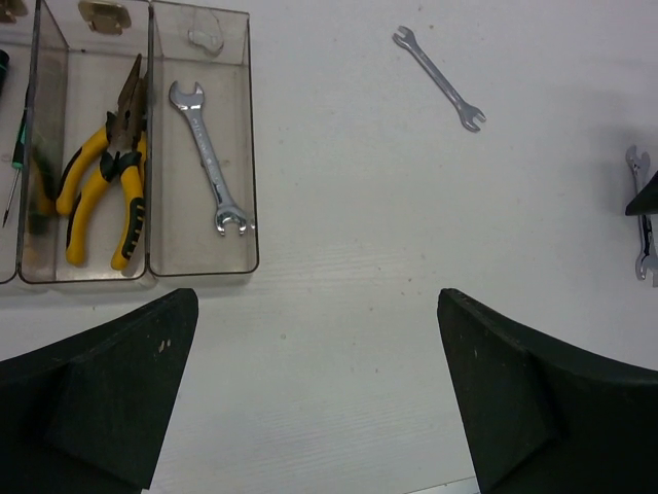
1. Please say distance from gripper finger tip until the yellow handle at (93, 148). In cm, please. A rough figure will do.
28cm
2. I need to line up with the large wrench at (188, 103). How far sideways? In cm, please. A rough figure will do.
Left 13cm
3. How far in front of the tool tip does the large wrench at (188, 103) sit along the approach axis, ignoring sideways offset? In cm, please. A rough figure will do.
26cm
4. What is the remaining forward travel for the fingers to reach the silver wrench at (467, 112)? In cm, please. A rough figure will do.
33cm
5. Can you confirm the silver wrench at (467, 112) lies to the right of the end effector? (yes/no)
Yes
